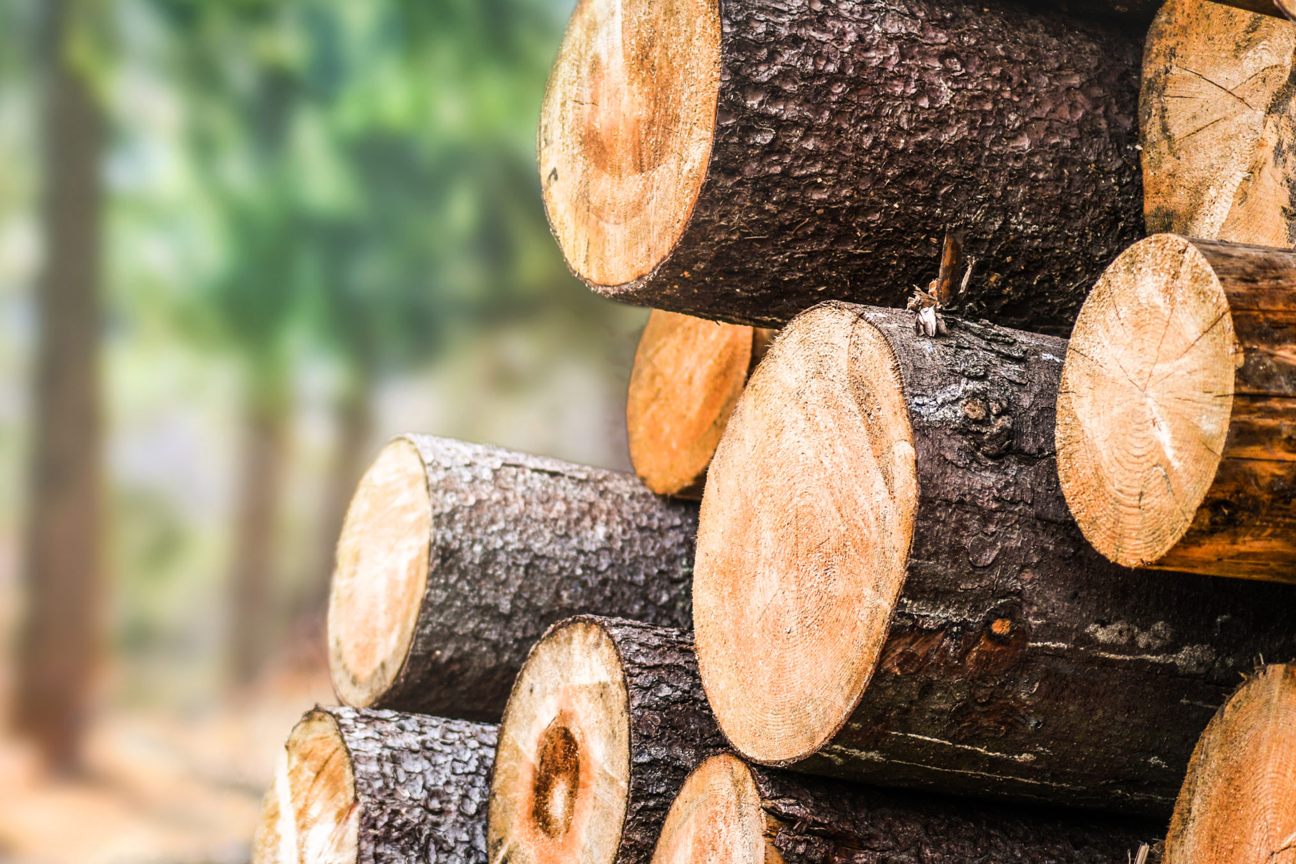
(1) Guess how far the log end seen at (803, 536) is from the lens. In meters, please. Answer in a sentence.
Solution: The depth of the log end seen at (803, 536) is 1.554 meters.
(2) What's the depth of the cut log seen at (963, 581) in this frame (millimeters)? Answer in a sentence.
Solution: The camera is separated from the cut log seen at (963, 581) by 1470 millimeters.
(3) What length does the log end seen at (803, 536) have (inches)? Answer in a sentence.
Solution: The physical length of the log end seen at (803, 536) comes to roughly 12.3 inches.
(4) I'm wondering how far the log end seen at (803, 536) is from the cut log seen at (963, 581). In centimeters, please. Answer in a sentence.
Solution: The Euclidean distance from the cut log seen at (963, 581) to the log end seen at (803, 536) measures 13.0 centimeters.
